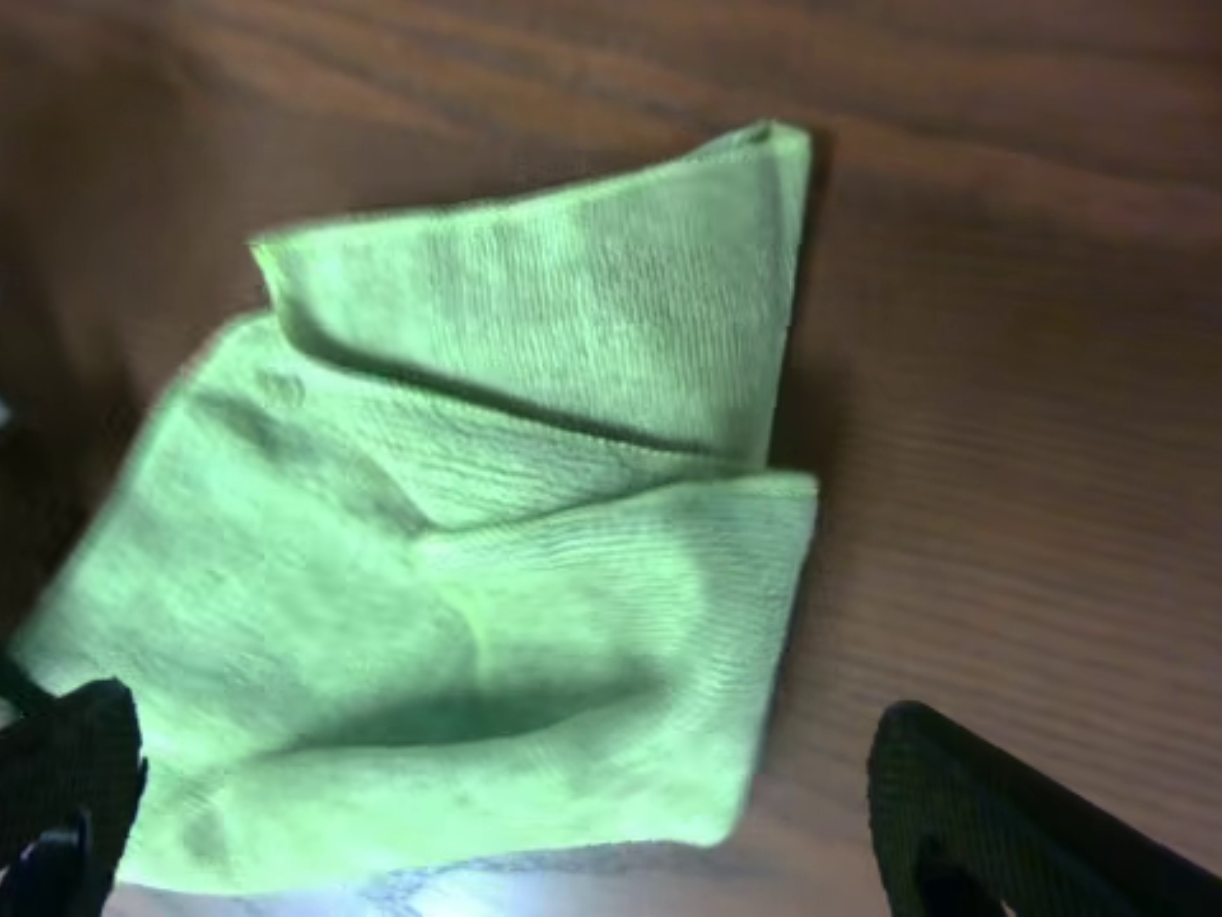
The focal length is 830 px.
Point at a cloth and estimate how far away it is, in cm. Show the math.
Location: (426, 582)
Edges: (392, 215), (459, 856)
Span in the image = sqrt((459 - 392)**2 + (856 - 215)**2) = 644 px
Actual span ~ 19.0 cm
Depth = focal length * actual span / span in the image = 830 * 19.0 / 644 = 24.5 cm
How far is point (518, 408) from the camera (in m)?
0.24
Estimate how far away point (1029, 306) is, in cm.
21.0
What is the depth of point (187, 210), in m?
0.27
